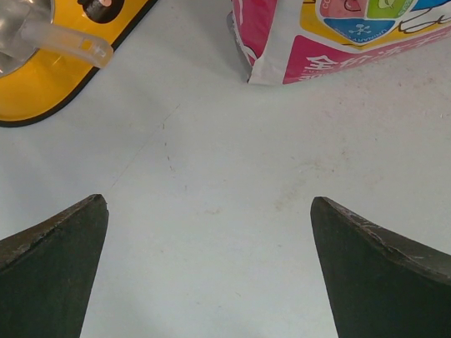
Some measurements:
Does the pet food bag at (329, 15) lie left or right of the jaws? Looks like right.
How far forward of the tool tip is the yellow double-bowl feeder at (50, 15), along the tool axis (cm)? About 29.4 centimeters, forward only.
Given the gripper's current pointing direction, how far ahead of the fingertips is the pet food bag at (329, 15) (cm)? 12.9 centimeters along the approach axis.
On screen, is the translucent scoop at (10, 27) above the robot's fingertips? Yes.
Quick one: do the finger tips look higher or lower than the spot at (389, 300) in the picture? In the picture, the finger tips appear higher than the spot at (389, 300).
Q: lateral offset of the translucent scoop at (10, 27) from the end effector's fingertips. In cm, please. About 24.2 centimeters left, I think.
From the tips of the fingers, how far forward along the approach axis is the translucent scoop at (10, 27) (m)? Around 0.323 meters to go.
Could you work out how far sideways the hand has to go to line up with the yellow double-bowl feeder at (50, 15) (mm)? Best guess: 174 millimeters left.
